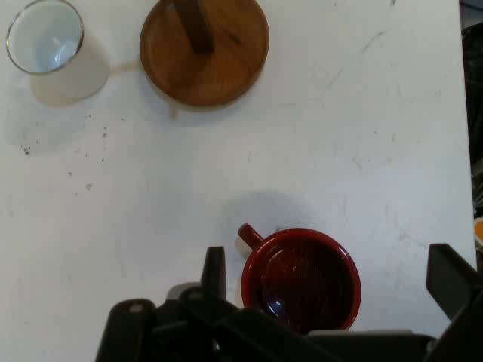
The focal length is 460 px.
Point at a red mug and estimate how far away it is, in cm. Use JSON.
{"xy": [301, 279], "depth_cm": 45.5}
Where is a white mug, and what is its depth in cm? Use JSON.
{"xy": [53, 49], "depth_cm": 53.9}
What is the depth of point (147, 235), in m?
0.503
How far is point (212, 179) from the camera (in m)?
0.505
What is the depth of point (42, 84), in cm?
56.4
